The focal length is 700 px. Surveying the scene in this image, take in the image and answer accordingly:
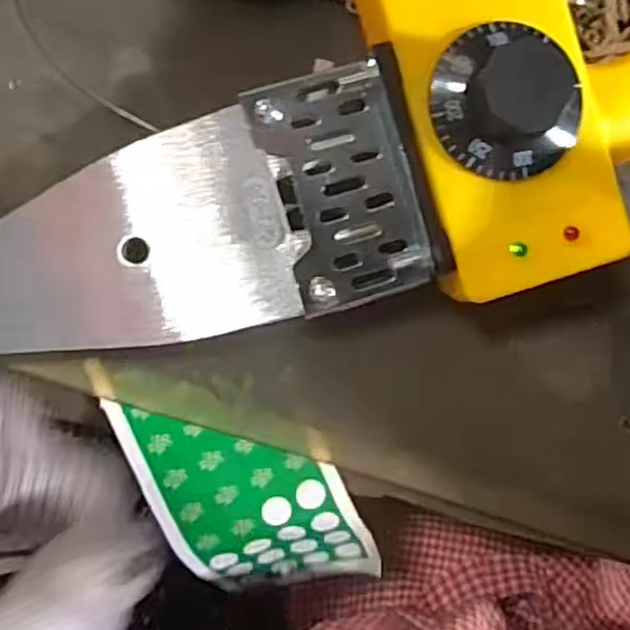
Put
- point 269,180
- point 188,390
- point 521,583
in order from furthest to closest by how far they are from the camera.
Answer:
point 521,583 > point 188,390 > point 269,180

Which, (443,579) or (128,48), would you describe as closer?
(128,48)

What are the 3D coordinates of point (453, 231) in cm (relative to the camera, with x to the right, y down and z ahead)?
(4.4, -2.6, 21.5)

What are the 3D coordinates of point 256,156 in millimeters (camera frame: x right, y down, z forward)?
(-19, -52, 226)

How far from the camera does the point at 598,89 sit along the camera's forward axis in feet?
0.703

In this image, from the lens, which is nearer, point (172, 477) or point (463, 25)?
point (463, 25)

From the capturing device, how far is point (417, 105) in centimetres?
21.0

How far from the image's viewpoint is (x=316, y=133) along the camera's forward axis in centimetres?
22.4

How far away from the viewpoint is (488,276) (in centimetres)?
21.6

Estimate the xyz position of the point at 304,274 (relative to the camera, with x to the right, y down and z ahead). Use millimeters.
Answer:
(-3, -14, 230)

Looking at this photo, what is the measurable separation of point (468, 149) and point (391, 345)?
0.260ft

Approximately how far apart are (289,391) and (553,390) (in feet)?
0.323

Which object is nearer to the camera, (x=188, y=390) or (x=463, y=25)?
(x=463, y=25)

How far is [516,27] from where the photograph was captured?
20.6cm

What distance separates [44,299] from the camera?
0.232 m

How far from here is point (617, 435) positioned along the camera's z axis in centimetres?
26.1

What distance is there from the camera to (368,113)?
223 mm

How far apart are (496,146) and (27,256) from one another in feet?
0.500

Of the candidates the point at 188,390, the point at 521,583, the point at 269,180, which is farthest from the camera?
the point at 521,583

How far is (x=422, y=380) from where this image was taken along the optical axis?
0.255m

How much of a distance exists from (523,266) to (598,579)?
22.4 cm

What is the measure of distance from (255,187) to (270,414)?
0.264 feet
